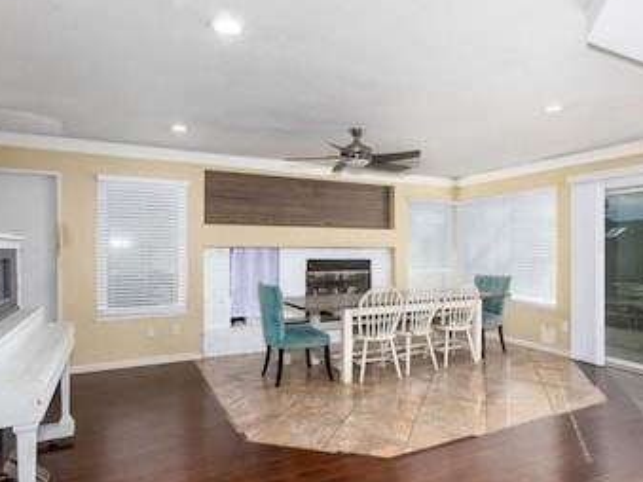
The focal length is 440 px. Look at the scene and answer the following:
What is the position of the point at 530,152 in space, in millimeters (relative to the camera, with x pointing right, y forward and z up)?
(2501, 5025, 1034)

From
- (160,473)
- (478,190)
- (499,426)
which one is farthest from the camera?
(478,190)

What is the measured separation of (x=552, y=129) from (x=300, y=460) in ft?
12.0

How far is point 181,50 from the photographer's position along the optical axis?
8.64 ft

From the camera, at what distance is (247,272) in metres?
5.71

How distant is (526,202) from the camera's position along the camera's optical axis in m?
5.80

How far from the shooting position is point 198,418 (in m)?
3.42

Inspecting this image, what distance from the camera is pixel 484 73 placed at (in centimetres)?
282

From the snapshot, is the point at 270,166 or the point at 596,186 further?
the point at 270,166

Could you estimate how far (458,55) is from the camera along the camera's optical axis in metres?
2.59

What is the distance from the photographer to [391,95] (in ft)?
10.8

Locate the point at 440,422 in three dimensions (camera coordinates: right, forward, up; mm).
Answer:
(919, 3183, -1367)

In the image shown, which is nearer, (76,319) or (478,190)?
(76,319)

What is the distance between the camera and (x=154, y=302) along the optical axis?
517 cm

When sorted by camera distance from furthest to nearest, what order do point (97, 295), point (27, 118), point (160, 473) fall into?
point (97, 295)
point (27, 118)
point (160, 473)

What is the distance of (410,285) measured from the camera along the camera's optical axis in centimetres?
667

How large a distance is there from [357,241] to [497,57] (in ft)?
12.8

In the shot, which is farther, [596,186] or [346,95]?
[596,186]

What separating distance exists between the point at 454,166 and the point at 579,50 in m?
3.43

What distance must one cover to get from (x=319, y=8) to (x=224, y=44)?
67 cm

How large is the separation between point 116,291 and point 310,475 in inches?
134

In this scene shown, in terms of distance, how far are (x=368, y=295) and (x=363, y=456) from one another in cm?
179

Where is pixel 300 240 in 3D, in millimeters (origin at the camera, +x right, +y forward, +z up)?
(-234, 5896, 0)
